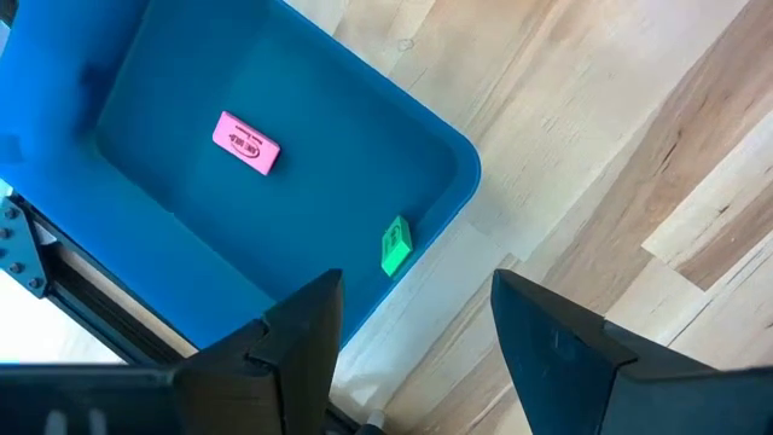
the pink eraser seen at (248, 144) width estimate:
0.9 inches
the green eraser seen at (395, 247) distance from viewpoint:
8.4 inches
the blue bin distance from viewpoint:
10.5 inches
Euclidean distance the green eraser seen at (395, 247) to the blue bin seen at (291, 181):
3.8 inches
